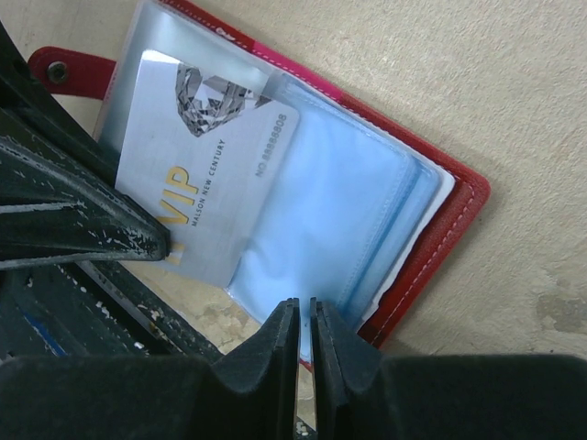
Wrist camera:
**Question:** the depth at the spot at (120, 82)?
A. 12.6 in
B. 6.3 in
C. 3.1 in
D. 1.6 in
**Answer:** B. 6.3 in

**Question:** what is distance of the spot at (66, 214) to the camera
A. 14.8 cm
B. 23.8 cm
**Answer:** A. 14.8 cm

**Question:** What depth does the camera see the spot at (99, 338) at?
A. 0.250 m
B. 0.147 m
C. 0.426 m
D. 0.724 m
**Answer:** A. 0.250 m

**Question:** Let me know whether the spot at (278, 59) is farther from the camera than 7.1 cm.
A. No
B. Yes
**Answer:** B. Yes

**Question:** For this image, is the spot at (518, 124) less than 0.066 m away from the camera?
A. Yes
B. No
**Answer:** B. No

